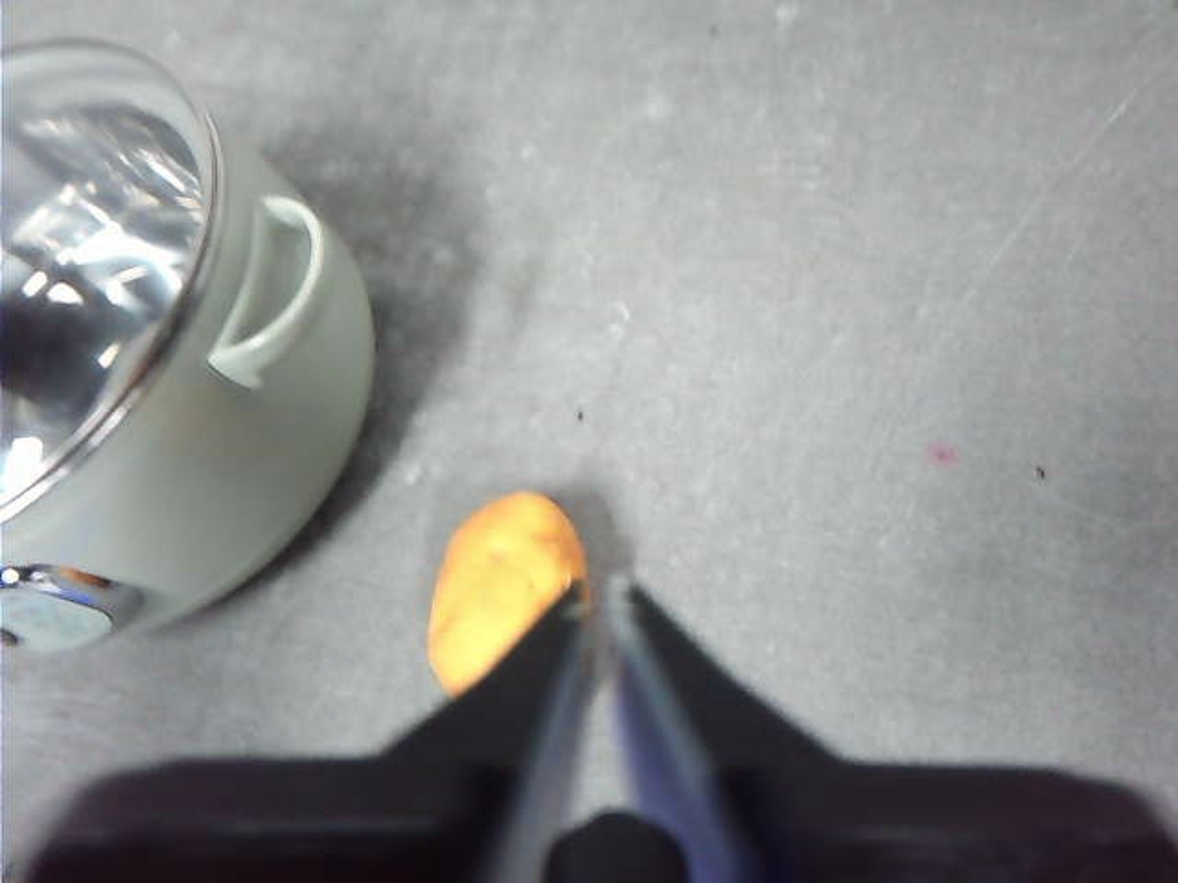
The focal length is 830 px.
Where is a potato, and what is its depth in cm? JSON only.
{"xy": [499, 578], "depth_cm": 31.0}
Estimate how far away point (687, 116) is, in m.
0.441
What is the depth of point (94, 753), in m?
0.388
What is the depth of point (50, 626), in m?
0.322
